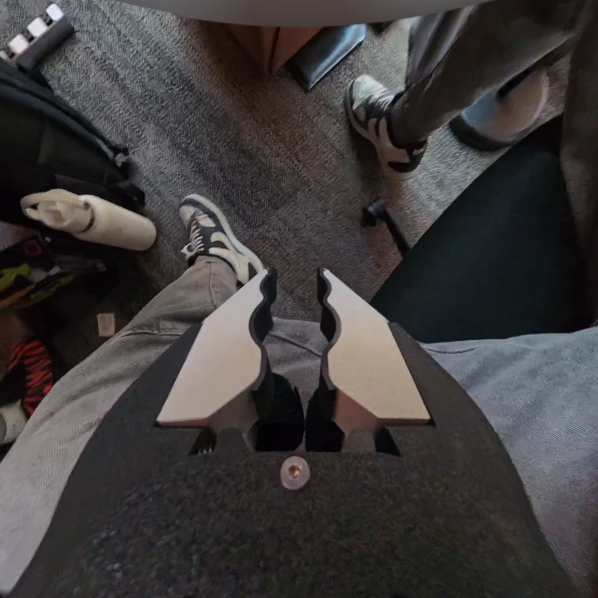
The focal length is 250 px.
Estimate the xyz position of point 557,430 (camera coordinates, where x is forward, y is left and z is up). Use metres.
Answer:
(0.129, -0.133, -0.068)

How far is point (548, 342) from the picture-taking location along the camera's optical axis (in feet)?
0.552

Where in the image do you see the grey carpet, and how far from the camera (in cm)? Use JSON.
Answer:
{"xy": [226, 129], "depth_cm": 67.6}

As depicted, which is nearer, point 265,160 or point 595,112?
point 595,112

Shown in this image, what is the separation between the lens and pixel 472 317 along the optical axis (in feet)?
0.695

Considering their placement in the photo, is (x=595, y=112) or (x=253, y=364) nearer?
(x=253, y=364)

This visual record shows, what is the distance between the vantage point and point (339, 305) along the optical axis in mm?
105

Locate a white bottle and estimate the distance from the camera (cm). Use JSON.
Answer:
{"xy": [106, 223], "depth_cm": 51.8}

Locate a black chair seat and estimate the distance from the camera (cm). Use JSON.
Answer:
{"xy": [501, 242], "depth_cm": 22.1}

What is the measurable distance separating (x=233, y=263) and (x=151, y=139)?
459 millimetres

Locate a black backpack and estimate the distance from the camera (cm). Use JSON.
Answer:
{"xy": [48, 145], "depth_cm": 48.6}

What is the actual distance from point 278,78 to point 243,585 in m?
0.889

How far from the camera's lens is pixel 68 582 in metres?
0.038

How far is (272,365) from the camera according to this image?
7.57 inches

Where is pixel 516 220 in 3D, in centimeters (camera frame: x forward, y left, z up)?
(22.3, -19.4, 7.0)

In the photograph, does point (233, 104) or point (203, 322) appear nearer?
point (203, 322)

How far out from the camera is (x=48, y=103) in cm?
49.1

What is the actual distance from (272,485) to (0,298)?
0.799m

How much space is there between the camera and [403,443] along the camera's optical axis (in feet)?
0.192

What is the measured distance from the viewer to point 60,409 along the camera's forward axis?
175 millimetres

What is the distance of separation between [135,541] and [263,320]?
0.069m
